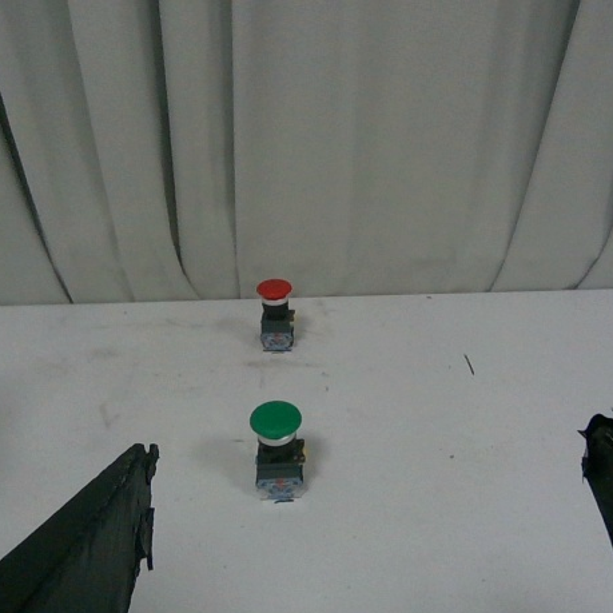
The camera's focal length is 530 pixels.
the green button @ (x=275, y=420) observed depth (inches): 15.3
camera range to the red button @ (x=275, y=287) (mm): 580
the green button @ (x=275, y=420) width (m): 0.037
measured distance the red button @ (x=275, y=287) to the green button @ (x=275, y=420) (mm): 221
